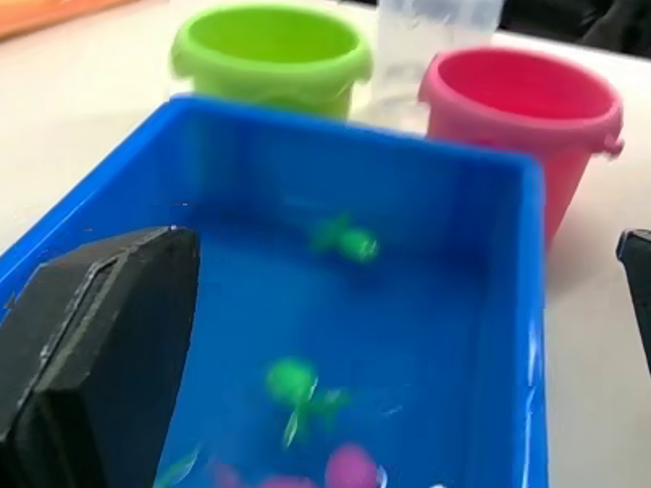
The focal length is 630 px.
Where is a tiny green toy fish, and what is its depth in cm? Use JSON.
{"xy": [291, 380], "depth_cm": 25.7}
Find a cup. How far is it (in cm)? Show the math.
Location: (223, 57)
Opposite edges: (175, 38), (370, 71)
Apparent size = √((370 - 175)² + (71 - 38)²) = 198 px
Physical size ≈ 11.1 cm
Distance = focal length · physical size / apparent size = 630 · 11.1 / 198 = 35.3 cm
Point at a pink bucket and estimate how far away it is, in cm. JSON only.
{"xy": [540, 105], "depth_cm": 40.6}
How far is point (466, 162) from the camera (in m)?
0.324
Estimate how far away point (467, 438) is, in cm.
25.3
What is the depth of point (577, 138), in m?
0.328
